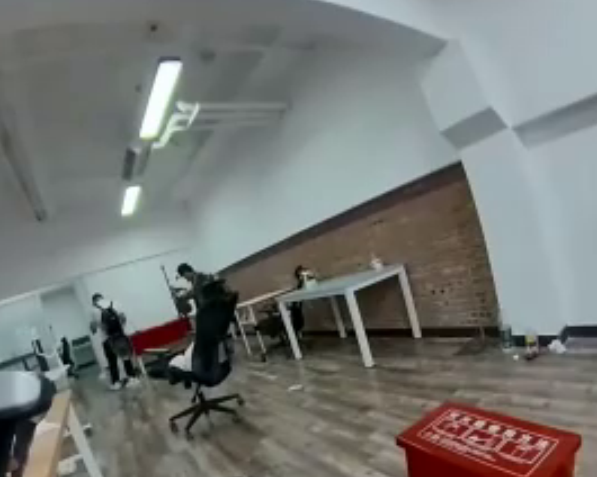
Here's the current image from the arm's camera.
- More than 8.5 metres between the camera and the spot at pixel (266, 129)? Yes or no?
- No
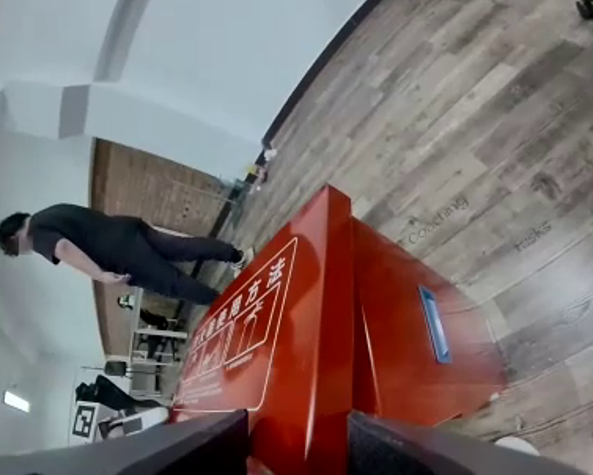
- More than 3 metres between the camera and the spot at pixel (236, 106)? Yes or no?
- No
